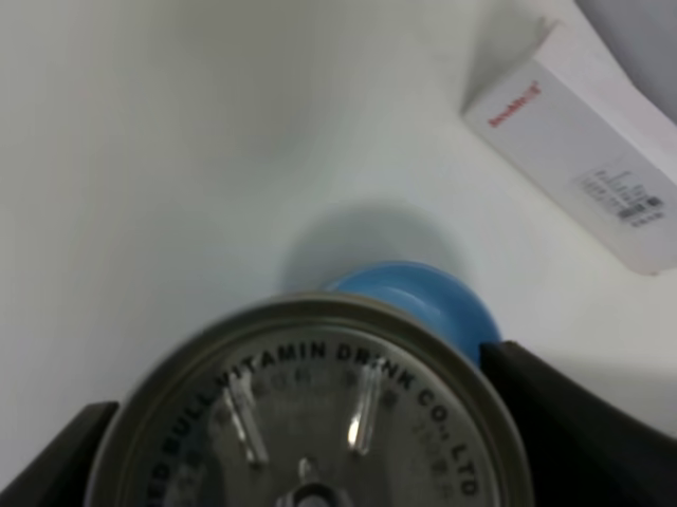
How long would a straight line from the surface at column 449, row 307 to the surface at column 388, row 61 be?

The surface at column 449, row 307 and the surface at column 388, row 61 sit about 0.154 m from each other.

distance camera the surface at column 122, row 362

The z-distance from the camera to the surface at column 122, row 362 is 0.351 m.

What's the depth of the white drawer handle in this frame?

I can't tell, because I don't see any white drawer handle.

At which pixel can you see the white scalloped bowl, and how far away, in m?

I can't see the white scalloped bowl here.

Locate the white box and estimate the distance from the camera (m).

column 592, row 158, 0.351 m

